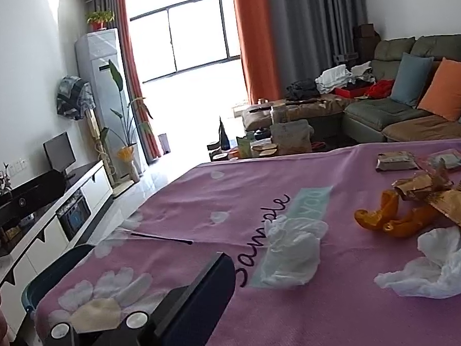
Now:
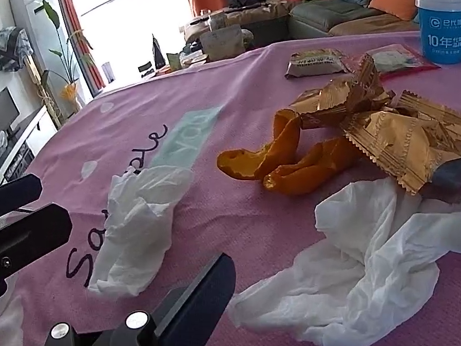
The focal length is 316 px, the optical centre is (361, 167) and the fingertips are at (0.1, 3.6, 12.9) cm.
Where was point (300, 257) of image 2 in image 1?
[408, 264]
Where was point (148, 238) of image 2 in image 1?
[306, 256]
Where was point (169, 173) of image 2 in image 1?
[310, 222]
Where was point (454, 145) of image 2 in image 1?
out of view
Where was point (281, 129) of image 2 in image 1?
[387, 201]
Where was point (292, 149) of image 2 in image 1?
[394, 213]
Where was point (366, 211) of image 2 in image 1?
[443, 242]
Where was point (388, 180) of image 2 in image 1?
[454, 227]
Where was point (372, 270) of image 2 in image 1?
[451, 261]
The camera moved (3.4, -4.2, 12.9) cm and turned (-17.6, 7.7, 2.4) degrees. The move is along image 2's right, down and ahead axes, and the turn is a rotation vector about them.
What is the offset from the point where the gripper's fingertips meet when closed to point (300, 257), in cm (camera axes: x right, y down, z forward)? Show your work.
Match in image 1: (408, 264)
Lens distortion: small
Corrected for the turn = (408, 264) rotated by (17.6, -7.7, -2.4) degrees = (366, 162)
Disparity in y = 162 − 257 = -95 px
Pixels from centre = 162 − 167 = -5 px
Depth = (focal length × move down − pixels from centre × move ahead) / disparity = (316 × (-4.2) − (-5) × 12.9) / (-95) = (-1327.2 − (-64.5)) / (-95) = -1262.7 / (-95) = 13.3 cm
Right of the camera ≈ -2.7 cm
Down from the camera ≈ 4.0 cm
Offset = (right, down, depth) − fingertips = (-2.7, 4.0, 13.3) − (0.1, 3.6, 12.9) = (-2.8, 0.4, 0.4) cm
Between the fingers? maybe
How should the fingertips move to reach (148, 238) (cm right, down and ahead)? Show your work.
Match in image 1: (306, 256)
Lens distortion: too large to triangulate
Estimated depth ≈ 14.0 cm
Right of the camera ≈ -11.6 cm
Down from the camera ≈ 3.9 cm
Offset = (right, down, depth) − fingertips = (-11.6, 3.9, 14.0) − (0.1, 3.6, 12.9) = (-11.7, 0.3, 1.1) cm
Between the fingers? no
